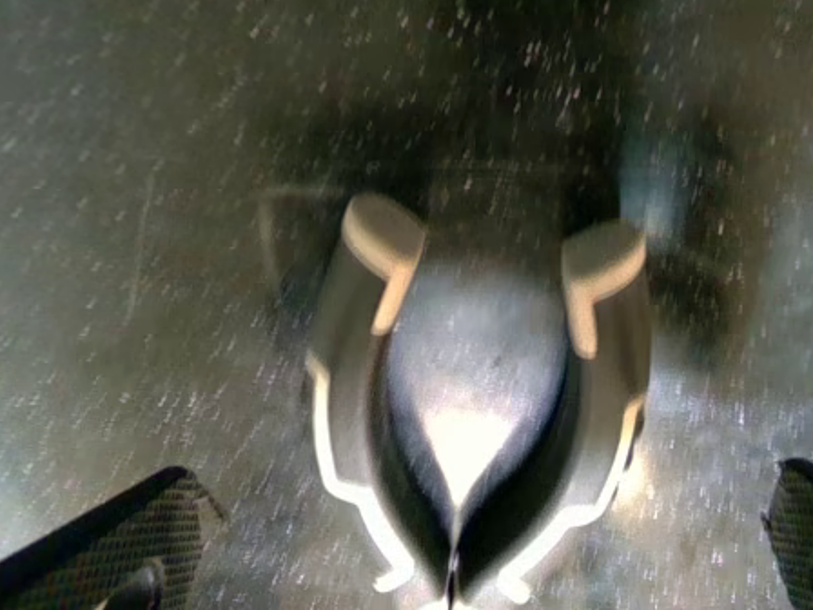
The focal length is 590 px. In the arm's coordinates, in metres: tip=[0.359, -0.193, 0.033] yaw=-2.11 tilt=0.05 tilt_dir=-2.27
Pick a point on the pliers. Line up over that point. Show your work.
Pliers: pixel (338, 383)
Where the gripper would land: (473, 412)
Offset right in the image ~ -0.023 m
Offset up in the image ~ 0.014 m
Image right, in the arm's axes = (cos(yaw), sin(yaw)) = (cos(-2.11), sin(-2.11)) = (-0.513, -0.858)
Image up, in the arm's axes = (-sin(yaw), cos(yaw)) = (0.858, -0.513)
Move = offset right * image right + offset up * image up = -0.023 * (-0.513, -0.858) + 0.014 * (0.858, -0.513) = (0.024, 0.013) m
Goal = tip + move = (0.359, -0.193) + (0.024, 0.013) = (0.383, -0.180) m
Length of the move = sqrt(0.024**2 + 0.013**2) = 0.027 m
Already lined up (within 0.02 m)? 0.027 >= 0.02, so no
